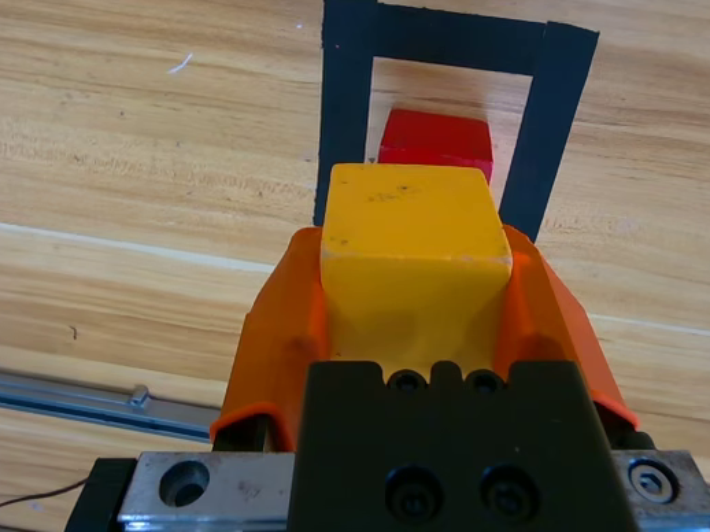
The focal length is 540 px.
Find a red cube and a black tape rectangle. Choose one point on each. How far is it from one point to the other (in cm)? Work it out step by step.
Red cube: pixel (436, 137), depth ≈ 20.0 cm
Black tape rectangle: pixel (347, 95), depth ≈ 21.9 cm
Gap in the image plane ≈ 4.0 cm
Depth gap = 21.9 - 20.0 = 1.9 cm
Straight-line distance = √(gap in the image plane² + depth gap²) = √(4.0² + 1.9²) = 4.4 cm
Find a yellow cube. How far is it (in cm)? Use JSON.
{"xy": [414, 244], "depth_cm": 11.5}
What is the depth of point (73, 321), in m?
0.304
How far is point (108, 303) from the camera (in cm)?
29.3
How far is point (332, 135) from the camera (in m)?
0.229
